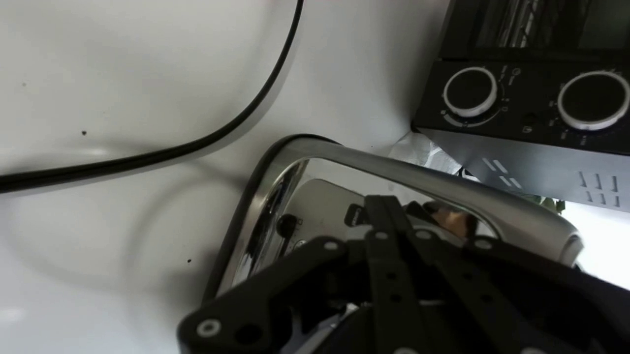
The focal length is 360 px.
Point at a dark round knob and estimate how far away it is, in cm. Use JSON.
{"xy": [593, 99], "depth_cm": 26.0}
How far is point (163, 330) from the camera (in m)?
0.221
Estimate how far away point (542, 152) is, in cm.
30.2
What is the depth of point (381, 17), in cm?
31.5
